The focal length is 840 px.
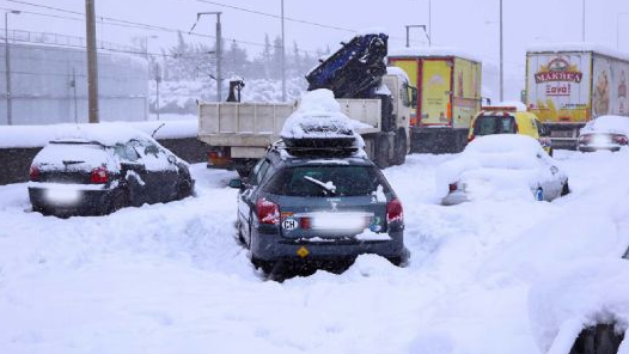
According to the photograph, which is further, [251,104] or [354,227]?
[251,104]

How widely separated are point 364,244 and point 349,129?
348 centimetres

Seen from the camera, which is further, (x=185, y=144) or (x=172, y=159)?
(x=185, y=144)

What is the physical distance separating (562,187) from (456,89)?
12987mm

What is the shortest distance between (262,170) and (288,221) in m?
1.69

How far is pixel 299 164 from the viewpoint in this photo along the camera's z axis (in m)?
9.24

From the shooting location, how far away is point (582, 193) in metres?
17.2

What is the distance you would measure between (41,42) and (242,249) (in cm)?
6273

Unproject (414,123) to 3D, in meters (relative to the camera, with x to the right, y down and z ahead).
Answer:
(3.53, -1.88, 29.51)

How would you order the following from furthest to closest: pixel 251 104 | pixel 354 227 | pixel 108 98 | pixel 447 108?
pixel 108 98, pixel 447 108, pixel 251 104, pixel 354 227

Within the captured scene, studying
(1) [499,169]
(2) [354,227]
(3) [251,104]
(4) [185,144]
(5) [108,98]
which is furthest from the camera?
(5) [108,98]

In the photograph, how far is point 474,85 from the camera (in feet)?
105

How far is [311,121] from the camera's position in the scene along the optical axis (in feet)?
38.3

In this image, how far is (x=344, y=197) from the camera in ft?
29.7

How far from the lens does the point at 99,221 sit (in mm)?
12720

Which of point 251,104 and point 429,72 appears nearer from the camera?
point 251,104

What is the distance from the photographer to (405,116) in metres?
25.6

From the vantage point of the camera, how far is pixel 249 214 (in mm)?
9860

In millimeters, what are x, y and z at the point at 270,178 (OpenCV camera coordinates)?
(-487, 20, 9331)

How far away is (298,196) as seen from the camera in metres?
9.04

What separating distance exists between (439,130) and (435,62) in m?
2.41

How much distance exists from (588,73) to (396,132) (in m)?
10.4

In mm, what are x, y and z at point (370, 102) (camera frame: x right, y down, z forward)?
(1452, -1951, 21828)
